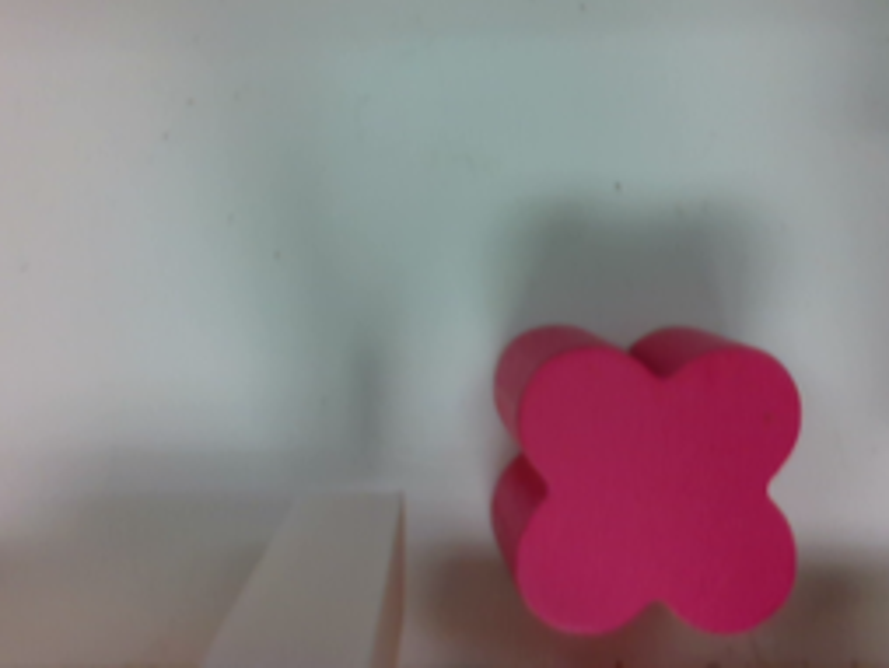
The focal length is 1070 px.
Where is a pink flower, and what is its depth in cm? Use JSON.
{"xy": [631, 505], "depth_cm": 14.8}
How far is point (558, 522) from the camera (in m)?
0.147
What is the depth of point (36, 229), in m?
0.166
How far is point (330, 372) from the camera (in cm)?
17.0
